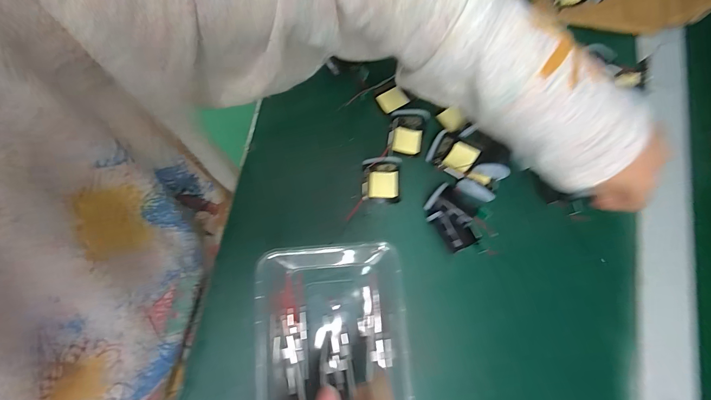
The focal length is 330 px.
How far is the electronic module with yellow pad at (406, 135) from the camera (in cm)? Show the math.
Edge pixels: (408, 108), (408, 155)
Actual span ≈ 4.7 cm
Span in the image = 155 - 108 = 47 px
Depth = focal length * actual span / span in the image = 330 * 4.7 / 47 = 33.0 cm
